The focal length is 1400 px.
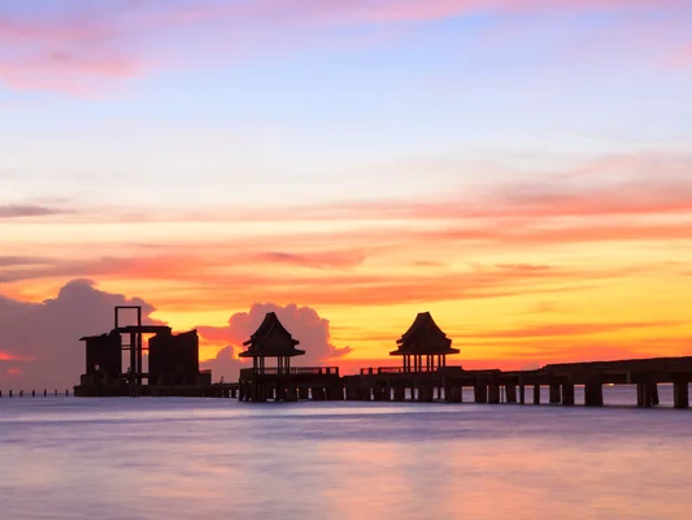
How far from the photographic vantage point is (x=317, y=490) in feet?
135

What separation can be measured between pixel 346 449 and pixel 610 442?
1134 centimetres

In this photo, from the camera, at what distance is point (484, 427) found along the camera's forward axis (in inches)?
3045

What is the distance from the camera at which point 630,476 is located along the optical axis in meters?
43.8

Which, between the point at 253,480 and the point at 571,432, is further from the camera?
the point at 571,432

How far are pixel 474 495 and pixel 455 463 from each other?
1166cm

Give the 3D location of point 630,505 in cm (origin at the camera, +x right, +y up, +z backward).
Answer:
(731, -630, -3594)

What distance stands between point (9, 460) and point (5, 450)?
767 cm

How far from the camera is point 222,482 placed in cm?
4395

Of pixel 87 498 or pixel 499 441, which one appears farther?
pixel 499 441

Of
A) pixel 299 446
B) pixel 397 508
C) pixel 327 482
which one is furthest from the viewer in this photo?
pixel 299 446

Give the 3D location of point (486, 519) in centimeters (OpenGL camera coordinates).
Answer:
(335, -618, -3333)

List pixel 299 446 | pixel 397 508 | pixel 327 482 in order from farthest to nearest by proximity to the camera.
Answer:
pixel 299 446
pixel 327 482
pixel 397 508

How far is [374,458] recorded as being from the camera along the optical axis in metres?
53.5

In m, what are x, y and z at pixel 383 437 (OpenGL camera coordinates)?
(1.83, -8.60, -67.70)

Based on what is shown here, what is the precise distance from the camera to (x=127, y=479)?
150 ft

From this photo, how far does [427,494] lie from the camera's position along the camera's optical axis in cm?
3939

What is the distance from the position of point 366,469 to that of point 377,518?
13905 millimetres

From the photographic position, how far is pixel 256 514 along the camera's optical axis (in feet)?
118

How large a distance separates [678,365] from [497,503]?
148 feet

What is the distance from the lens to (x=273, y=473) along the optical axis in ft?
157

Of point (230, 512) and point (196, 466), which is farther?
point (196, 466)

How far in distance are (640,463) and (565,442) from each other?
1149cm
